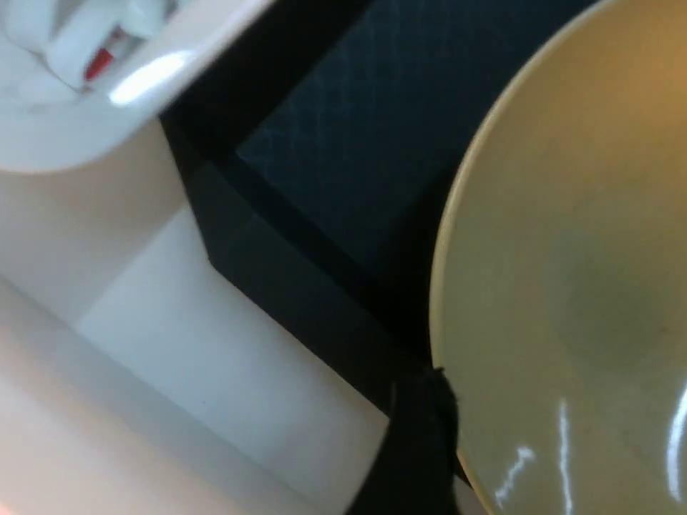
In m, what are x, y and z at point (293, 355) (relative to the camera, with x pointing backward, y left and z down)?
(-0.274, 0.021, 0.042)

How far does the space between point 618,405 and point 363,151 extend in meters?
0.15

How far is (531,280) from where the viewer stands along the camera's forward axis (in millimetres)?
257

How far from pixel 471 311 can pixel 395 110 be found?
0.10m

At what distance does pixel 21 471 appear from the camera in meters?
0.25

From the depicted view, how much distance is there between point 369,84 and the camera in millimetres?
276

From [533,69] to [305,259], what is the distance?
0.11m

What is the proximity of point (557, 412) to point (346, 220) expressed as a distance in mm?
114

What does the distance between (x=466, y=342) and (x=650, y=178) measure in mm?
117

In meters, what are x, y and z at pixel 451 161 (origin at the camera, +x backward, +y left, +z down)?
(-0.283, -0.047, -0.042)

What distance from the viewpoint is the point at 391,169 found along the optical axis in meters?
0.28

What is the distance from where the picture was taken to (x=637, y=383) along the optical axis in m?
0.27

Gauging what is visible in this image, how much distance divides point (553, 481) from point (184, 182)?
0.572 feet

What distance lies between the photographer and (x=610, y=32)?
0.21 m

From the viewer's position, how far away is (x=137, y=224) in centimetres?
26.3

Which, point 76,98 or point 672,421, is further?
point 672,421

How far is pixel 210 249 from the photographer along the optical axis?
0.24 meters

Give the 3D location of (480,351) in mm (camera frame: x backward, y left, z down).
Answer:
(-229, -49, 33)

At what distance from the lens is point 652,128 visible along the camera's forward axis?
0.26 metres
